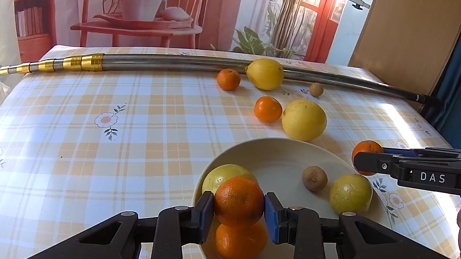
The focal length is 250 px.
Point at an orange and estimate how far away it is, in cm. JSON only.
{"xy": [239, 197], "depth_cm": 13.4}
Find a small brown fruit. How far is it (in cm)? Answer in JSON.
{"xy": [313, 177], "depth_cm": 24.6}
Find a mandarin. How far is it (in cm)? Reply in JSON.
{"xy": [368, 146], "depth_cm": 23.2}
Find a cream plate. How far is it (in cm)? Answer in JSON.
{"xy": [277, 162], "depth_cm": 27.2}
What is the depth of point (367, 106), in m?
0.470
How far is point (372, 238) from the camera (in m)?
0.077
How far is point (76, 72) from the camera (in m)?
0.351
